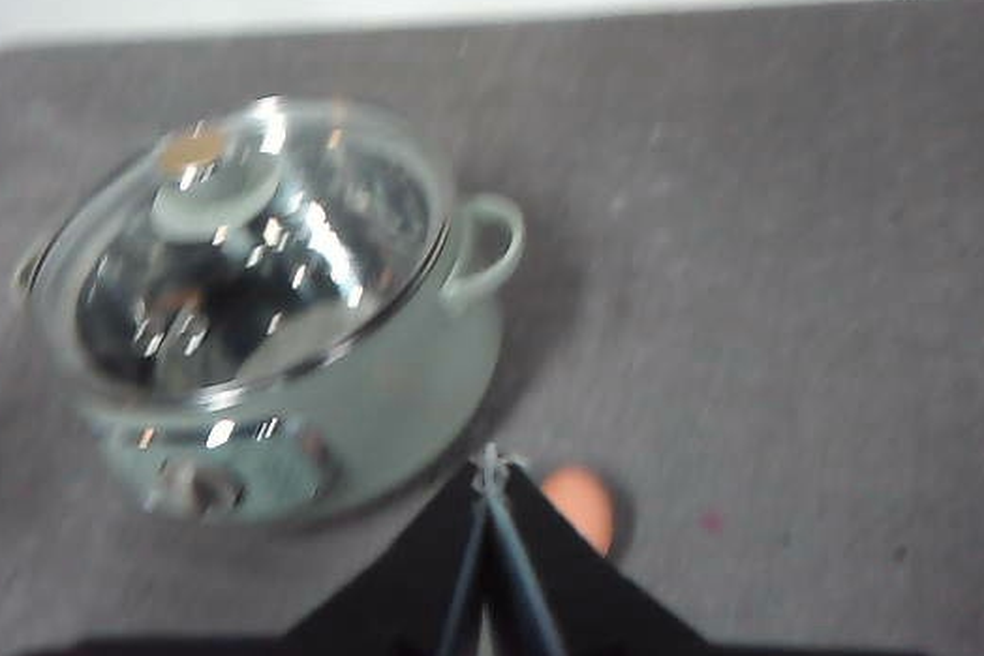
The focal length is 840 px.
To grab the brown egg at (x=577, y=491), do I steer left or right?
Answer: right
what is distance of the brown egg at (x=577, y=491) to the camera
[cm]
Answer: roughly 43.2cm
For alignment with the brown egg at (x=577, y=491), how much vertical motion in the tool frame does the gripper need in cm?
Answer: down 16.8cm
